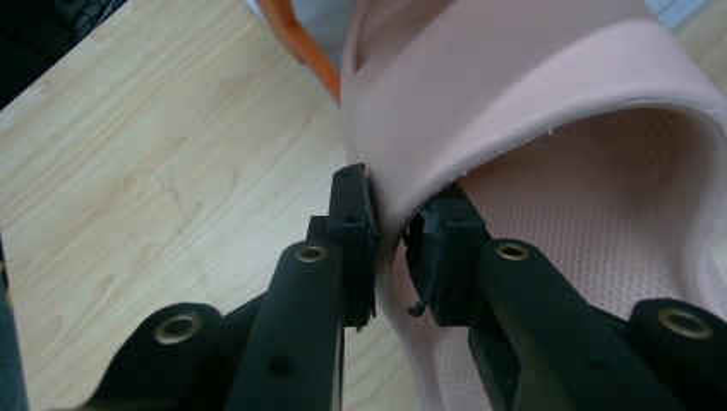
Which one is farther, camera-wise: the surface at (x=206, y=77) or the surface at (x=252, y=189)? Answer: surface at (x=206, y=77)
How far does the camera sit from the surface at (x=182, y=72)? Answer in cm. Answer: 29.4
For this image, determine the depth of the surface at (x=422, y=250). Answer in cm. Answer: 9.5
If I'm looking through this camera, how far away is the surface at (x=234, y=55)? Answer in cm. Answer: 28.1
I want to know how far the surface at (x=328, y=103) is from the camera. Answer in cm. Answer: 24.1
